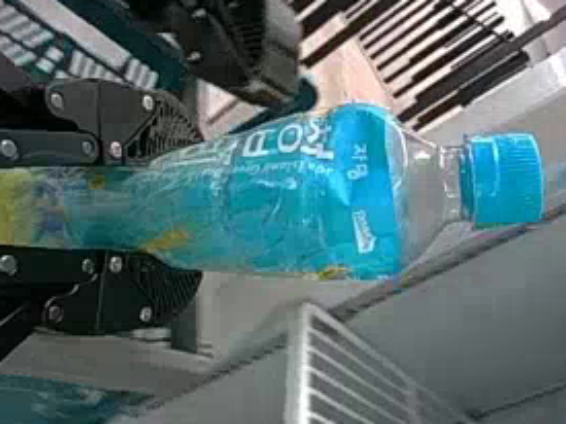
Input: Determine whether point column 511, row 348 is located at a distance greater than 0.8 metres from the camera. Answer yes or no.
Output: no
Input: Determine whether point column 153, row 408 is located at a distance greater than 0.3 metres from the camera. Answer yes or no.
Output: yes
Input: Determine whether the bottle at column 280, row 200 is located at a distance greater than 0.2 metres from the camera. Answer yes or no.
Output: no
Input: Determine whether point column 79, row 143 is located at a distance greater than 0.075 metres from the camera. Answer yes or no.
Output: yes
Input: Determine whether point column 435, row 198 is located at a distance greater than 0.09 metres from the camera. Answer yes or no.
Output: yes
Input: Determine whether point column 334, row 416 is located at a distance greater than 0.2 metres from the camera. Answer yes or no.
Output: yes
